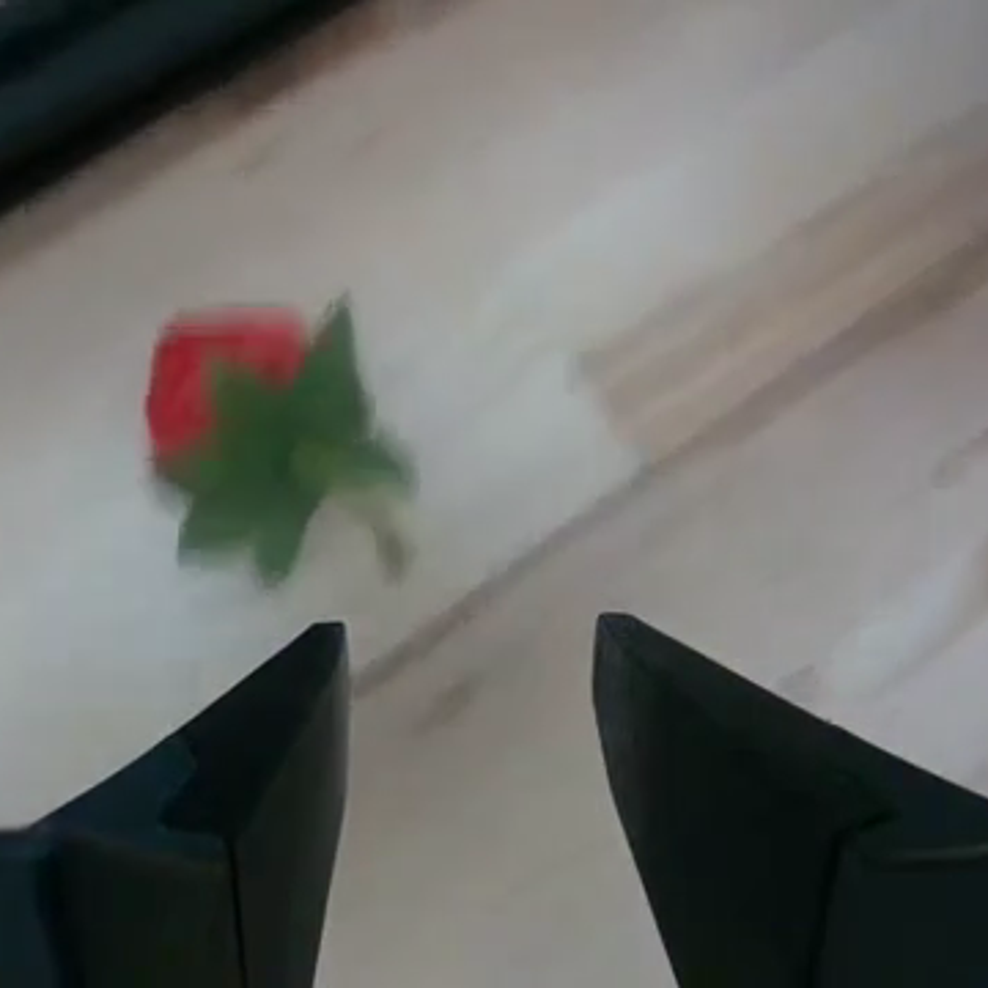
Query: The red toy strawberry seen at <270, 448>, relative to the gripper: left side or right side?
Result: Left.
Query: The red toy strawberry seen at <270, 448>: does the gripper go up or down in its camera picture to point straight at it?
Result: Up.
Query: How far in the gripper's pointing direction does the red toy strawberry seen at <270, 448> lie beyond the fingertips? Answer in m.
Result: 0.043 m.
